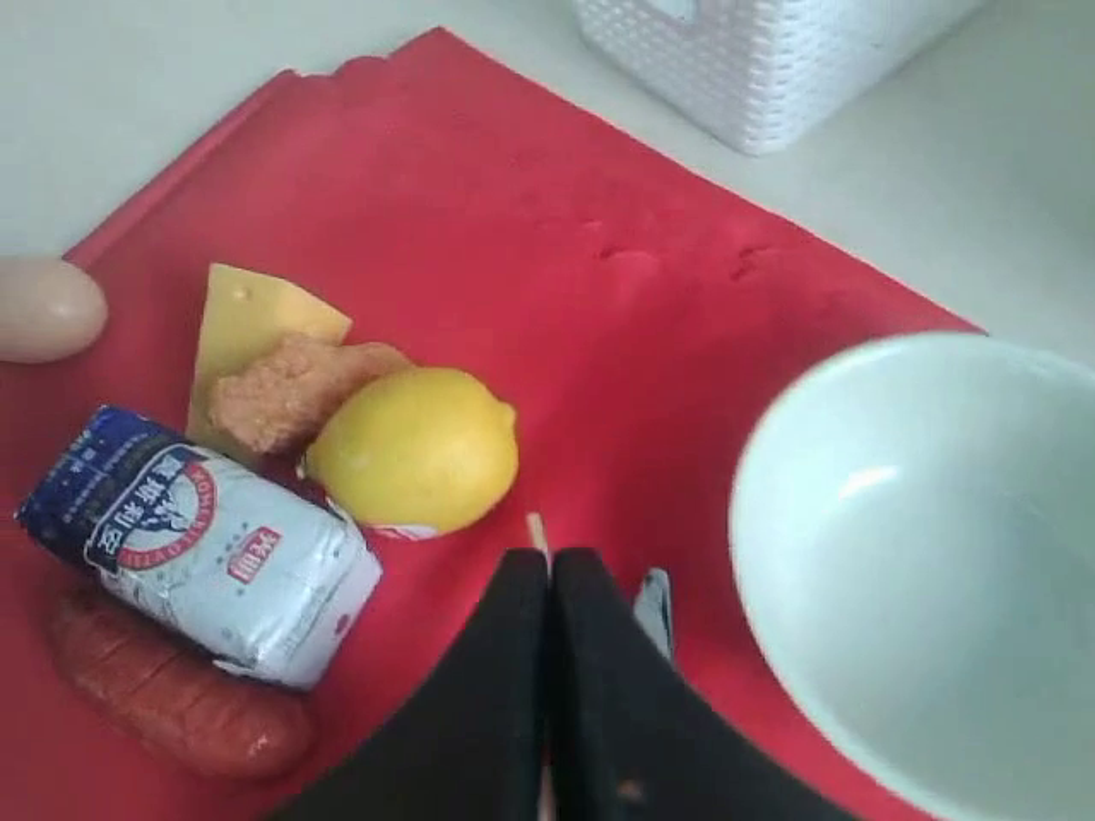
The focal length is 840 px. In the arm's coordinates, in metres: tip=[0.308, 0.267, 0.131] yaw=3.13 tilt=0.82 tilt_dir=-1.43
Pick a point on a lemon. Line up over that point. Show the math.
Lemon: at (416, 457)
Where the gripper would land: (609, 701)
Gap right in the image ≈ -0.054 m
Gap up in the image ≈ 0.064 m
Image right, in the arm's axes = (cos(yaw), sin(yaw)) = (cos(3.13), sin(3.13)) = (-1.000, 0.012)
Image up, in the arm's axes = (-sin(yaw), cos(yaw)) = (-0.012, -1.000)
Move = gap right × image right + gap up × image up = -0.054 × (-1.000, 0.012) + 0.064 × (-0.012, -1.000) = (0.053, -0.065) m
New position = tip + move = (0.308, 0.267) + (0.053, -0.065) = (0.361, 0.202) m
Distance to move = √(0.053² + (-0.065)²) = 0.084 m
Lined up already (within 0.02 m)? 0.084 ≥ 0.02, so no
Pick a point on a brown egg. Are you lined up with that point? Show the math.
Brown egg: at (52, 303)
Where the gripper would land: (609, 701)
Gap right in the image ≈ -0.203 m
Gap up in the image ≈ 0.137 m
Image right, in the arm's axes = (cos(yaw), sin(yaw)) = (cos(3.13), sin(3.13)) = (-1.000, 0.012)
Image up, in the arm's axes = (-sin(yaw), cos(yaw)) = (-0.012, -1.000)
Move = gap right × image right + gap up × image up = -0.203 × (-1.000, 0.012) + 0.137 × (-0.012, -1.000) = (0.201, -0.139) m
New position = tip + move = (0.308, 0.267) + (0.201, -0.139) = (0.509, 0.128) m
Distance to move = √(0.201² + (-0.139)²) = 0.244 m
Lined up (within 0.02 m)? 0.244 ≥ 0.02, so no
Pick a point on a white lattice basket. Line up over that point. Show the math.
White lattice basket: at (758, 69)
Where the gripper would land: (609, 701)
Gap right in the image ≈ 0.062 m
Gap up in the image ≈ 0.219 m
Image right, in the arm's axes = (cos(yaw), sin(yaw)) = (cos(3.13), sin(3.13)) = (-1.000, 0.012)
Image up, in the arm's axes = (-sin(yaw), cos(yaw)) = (-0.012, -1.000)
Move = gap right × image right + gap up × image up = 0.062 × (-1.000, 0.012) + 0.219 × (-0.012, -1.000) = (-0.065, -0.218) m
New position = tip + move = (0.308, 0.267) + (-0.065, -0.218) = (0.243, 0.049) m
Distance to move = √((-0.065)² + (-0.218)²) = 0.227 m
Lined up already (within 0.02 m)? 0.227 ≥ 0.02, so no
